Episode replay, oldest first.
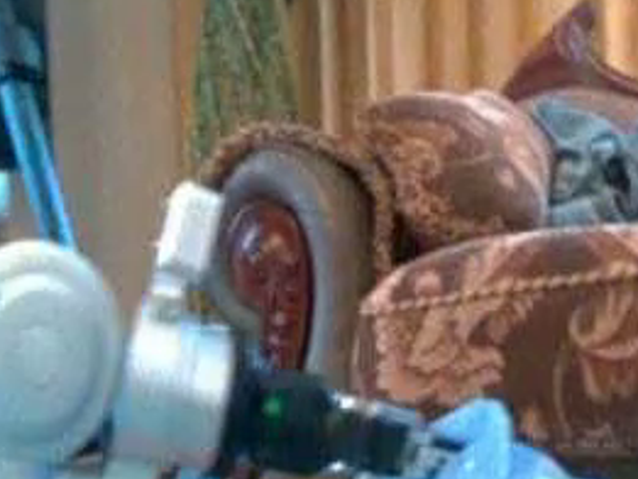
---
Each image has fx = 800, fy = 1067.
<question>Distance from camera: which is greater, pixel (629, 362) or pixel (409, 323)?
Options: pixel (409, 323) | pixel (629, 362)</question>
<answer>pixel (409, 323)</answer>
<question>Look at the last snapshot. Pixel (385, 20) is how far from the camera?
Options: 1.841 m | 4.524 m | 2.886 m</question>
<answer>2.886 m</answer>
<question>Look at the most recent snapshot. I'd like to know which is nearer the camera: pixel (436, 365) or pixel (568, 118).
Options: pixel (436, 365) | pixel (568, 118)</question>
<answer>pixel (436, 365)</answer>
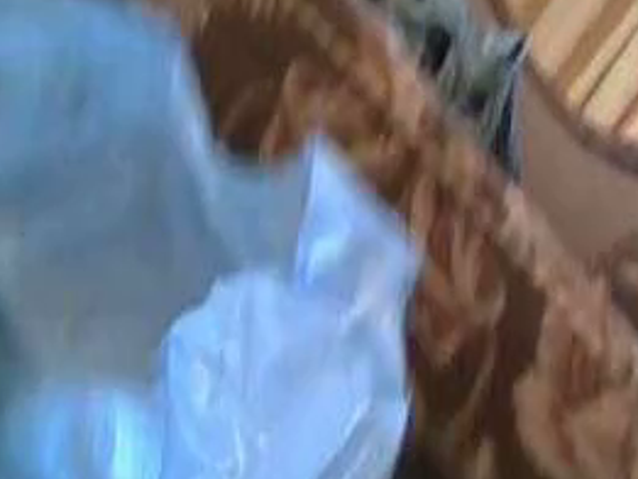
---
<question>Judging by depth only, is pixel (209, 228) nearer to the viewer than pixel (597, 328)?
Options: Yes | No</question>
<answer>Yes</answer>
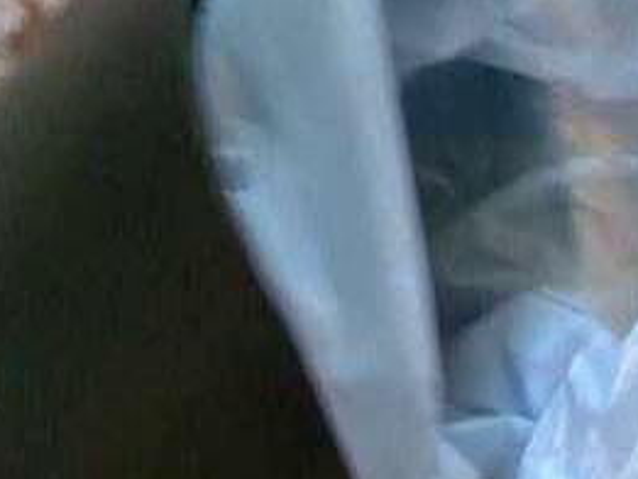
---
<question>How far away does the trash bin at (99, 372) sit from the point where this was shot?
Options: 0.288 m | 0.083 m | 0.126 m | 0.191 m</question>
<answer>0.288 m</answer>
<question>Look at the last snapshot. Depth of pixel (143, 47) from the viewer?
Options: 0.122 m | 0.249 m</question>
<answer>0.249 m</answer>
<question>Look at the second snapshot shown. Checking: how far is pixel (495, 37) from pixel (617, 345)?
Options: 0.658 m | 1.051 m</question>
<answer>0.658 m</answer>
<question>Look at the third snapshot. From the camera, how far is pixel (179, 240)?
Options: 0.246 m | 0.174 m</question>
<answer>0.246 m</answer>
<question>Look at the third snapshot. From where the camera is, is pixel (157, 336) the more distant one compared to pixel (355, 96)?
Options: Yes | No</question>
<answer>Yes</answer>
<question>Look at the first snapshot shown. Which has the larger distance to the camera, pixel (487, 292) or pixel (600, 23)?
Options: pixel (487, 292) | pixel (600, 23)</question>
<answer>pixel (600, 23)</answer>
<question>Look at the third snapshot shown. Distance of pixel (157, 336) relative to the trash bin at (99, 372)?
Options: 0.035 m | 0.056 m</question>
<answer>0.035 m</answer>
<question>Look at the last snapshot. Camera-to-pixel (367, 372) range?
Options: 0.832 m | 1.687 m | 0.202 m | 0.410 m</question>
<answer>0.202 m</answer>
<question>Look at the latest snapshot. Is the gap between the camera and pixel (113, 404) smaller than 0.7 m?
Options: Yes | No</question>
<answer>Yes</answer>
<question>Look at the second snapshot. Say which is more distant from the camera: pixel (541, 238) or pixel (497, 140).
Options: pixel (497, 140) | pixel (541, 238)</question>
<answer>pixel (497, 140)</answer>
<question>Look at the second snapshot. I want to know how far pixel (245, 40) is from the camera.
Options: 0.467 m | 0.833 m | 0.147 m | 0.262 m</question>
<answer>0.833 m</answer>
